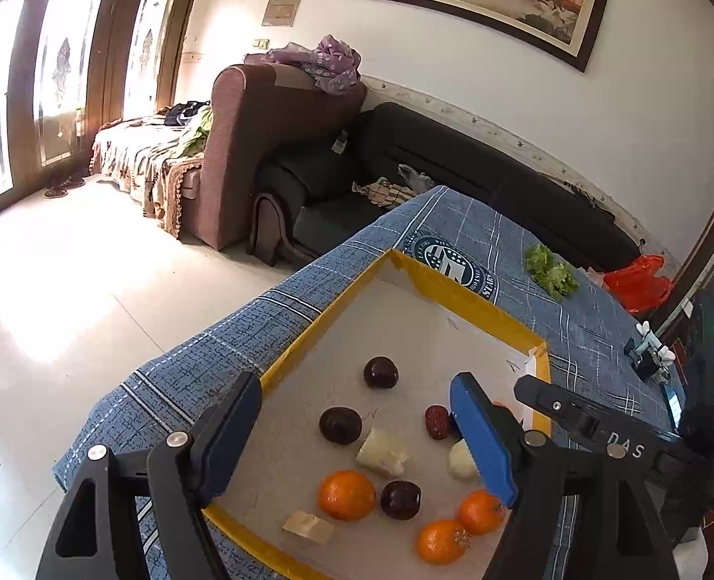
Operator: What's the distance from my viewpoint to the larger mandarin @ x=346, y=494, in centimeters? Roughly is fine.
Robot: The larger mandarin @ x=346, y=494 sits about 15 cm away.
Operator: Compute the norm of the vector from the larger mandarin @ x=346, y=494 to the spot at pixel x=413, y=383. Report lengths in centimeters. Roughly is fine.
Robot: approx 13 cm
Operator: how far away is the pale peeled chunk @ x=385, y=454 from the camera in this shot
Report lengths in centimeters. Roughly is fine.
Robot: Roughly 18 cm from the viewpoint.
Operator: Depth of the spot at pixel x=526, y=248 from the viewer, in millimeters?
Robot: It's 624 mm away.
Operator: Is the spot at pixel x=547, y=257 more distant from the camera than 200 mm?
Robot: Yes.
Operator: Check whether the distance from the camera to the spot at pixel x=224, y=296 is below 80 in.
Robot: Yes.
